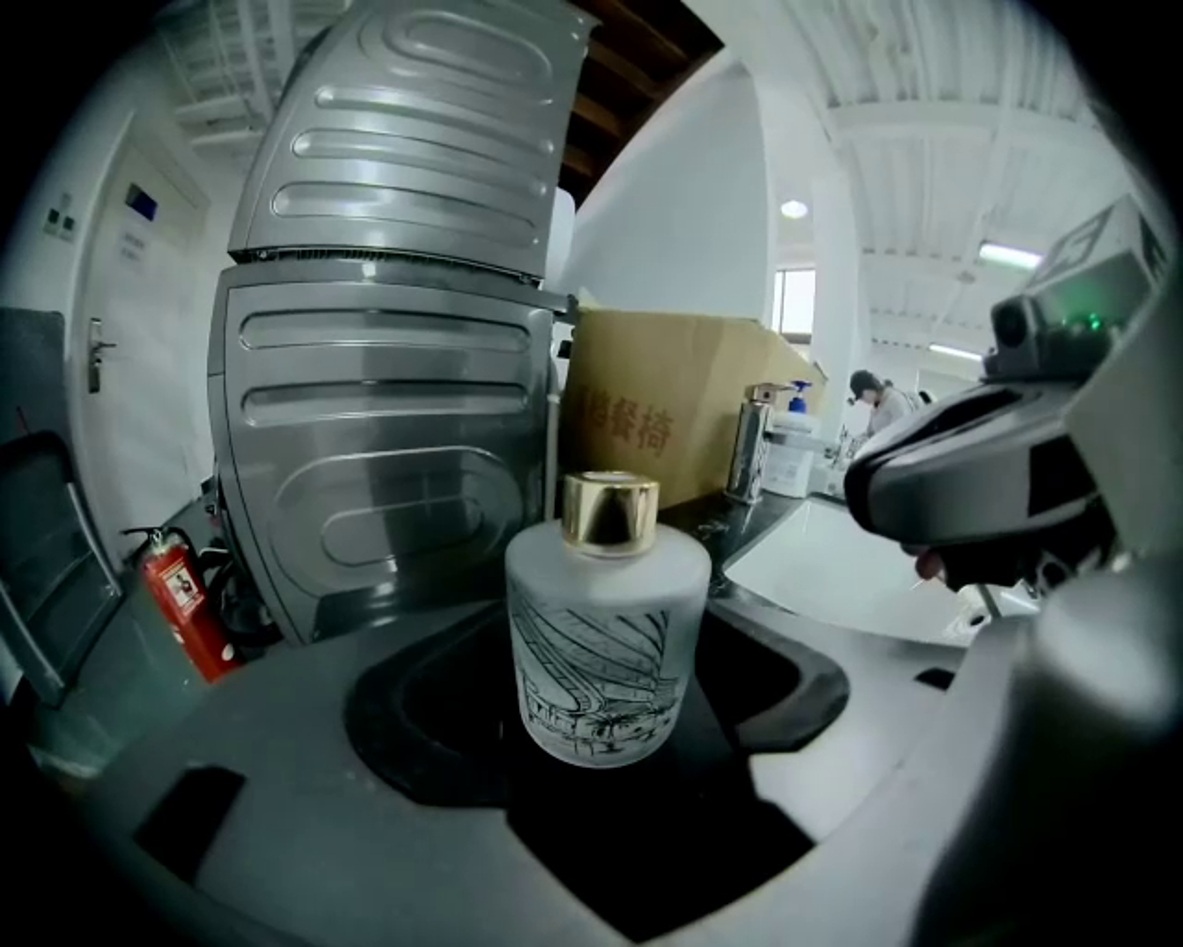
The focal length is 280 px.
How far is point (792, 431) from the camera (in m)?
0.404
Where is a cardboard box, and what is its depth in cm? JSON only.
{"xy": [655, 383], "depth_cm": 51.7}
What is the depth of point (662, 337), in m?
0.490
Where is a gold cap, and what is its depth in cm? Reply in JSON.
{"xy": [610, 507], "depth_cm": 7.0}
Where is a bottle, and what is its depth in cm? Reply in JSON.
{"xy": [605, 587], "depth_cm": 6.1}
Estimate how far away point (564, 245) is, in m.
0.425
